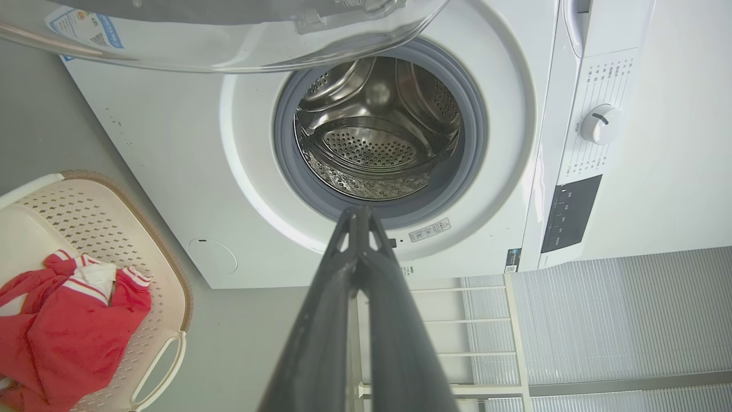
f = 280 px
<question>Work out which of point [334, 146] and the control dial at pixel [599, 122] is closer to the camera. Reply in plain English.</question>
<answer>For point [334, 146] versus the control dial at pixel [599, 122], closer to the camera is the control dial at pixel [599, 122].</answer>
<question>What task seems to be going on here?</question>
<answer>Someone or something seems to be doing the laundry with a front-loading washing machine.</answer>
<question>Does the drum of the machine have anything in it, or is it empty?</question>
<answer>The drum looks empty.</answer>
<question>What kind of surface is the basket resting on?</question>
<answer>It is resting on a plain grey floor.</answer>
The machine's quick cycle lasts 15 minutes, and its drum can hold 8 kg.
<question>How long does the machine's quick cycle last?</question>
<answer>15 minutes</answer>
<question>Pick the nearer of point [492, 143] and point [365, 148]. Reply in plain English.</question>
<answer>In the comparison between point [492, 143] and point [365, 148], the closer to the camera is point [492, 143].</answer>
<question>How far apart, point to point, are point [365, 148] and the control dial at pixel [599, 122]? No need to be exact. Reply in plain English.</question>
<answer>distance from point [365, 148] to the control dial at pixel [599, 122] is roughly 0.59 m</answer>
